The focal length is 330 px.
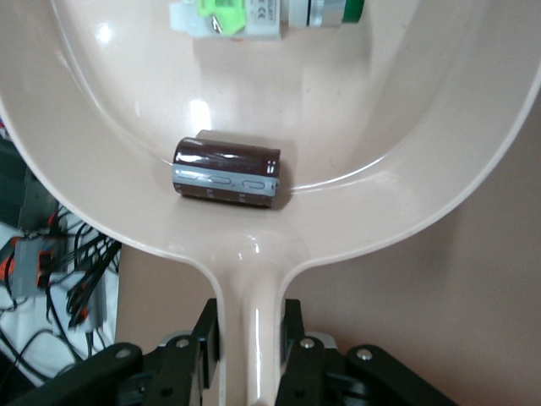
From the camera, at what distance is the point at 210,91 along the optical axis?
0.544ft

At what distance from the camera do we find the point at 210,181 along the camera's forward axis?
159mm

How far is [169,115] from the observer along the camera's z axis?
0.169 m

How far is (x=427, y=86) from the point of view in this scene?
0.152 m

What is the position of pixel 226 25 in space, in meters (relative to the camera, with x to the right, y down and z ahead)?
(-0.021, -0.082, 0.148)

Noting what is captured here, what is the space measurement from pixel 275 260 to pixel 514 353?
335 millimetres

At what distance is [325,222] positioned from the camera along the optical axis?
156mm

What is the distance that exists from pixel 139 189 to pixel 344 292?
11.68 inches

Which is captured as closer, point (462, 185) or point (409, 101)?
point (462, 185)

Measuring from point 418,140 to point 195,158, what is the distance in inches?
4.19

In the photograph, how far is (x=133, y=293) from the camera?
0.488 m

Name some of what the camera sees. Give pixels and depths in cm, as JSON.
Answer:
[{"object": "component", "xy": [261, 13], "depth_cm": 14.5}, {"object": "pan handle", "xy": [254, 337], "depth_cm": 13.5}, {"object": "capacitor", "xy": [226, 172], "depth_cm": 15.8}]

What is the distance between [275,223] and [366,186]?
4.9cm

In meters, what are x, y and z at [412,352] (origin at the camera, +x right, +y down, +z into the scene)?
(0.158, 0.165, 0.368)

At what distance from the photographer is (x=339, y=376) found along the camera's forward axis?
107 mm

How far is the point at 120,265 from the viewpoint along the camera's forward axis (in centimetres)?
49.4

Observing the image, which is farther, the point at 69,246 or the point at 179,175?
the point at 69,246

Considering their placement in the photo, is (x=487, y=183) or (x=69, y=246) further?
(x=69, y=246)
